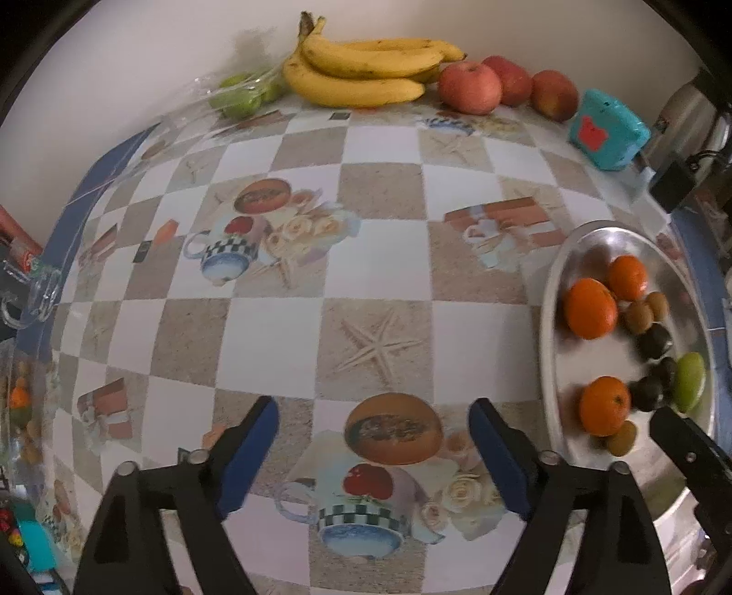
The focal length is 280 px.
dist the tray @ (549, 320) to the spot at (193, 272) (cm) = 24.4
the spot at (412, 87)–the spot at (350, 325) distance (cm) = 27.1
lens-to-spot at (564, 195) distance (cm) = 19.6
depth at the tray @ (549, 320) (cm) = 12.8
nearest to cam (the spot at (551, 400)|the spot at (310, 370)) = spot at (551, 400)
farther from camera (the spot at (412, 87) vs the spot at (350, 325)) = spot at (412, 87)
